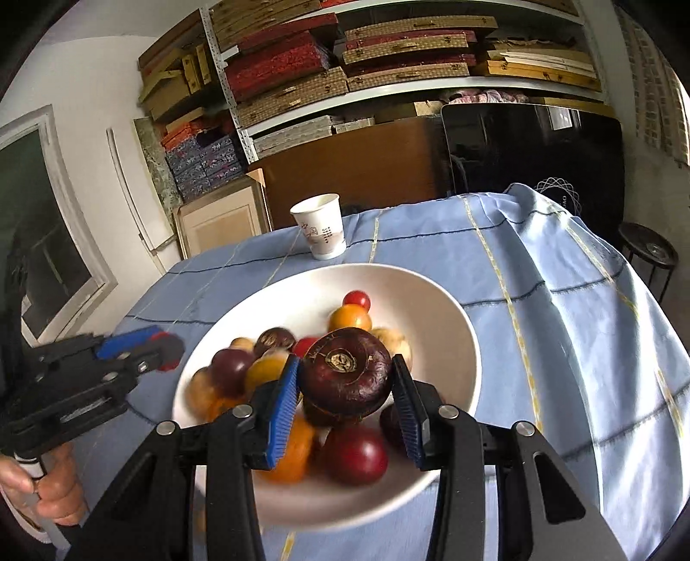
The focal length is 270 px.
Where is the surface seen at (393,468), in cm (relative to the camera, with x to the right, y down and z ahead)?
(2.8, 10.4, 13.3)

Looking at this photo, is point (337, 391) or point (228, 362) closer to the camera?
point (337, 391)

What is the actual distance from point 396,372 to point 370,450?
0.054m

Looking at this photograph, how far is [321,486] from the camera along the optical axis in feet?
0.449

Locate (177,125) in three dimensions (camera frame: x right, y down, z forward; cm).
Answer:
(-103.4, -102.8, 112.9)

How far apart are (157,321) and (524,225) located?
0.630m

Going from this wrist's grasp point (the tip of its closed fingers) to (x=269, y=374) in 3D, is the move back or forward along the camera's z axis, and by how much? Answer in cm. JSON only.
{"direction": "forward", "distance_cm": 2.1}

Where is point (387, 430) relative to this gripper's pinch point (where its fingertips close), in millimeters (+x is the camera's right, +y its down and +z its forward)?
(23, 45, 14)

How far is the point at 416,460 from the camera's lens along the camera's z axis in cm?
6.9

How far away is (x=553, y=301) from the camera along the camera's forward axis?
0.192 m

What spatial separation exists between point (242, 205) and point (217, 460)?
1357mm

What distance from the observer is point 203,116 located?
1.209m

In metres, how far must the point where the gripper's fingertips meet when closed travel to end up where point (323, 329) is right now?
0.140

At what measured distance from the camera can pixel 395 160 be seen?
1.045 m

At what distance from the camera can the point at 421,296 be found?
235mm

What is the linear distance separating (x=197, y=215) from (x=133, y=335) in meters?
1.402

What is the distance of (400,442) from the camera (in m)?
0.137

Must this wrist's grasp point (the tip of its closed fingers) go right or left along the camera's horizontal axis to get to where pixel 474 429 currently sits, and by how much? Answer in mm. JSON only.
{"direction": "right", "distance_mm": 38}

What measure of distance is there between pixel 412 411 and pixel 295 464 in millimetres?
90

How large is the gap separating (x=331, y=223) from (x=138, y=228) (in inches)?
55.48

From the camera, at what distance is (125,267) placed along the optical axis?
106.4 cm

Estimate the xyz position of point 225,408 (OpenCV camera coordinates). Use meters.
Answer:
(-0.084, 0.079, 0.159)

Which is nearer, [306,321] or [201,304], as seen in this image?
[306,321]

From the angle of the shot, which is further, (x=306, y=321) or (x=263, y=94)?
(x=263, y=94)

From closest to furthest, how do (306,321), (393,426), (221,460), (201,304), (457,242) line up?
(221,460)
(393,426)
(306,321)
(457,242)
(201,304)

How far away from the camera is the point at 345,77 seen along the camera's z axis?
2.830 feet

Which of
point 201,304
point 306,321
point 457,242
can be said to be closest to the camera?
point 306,321
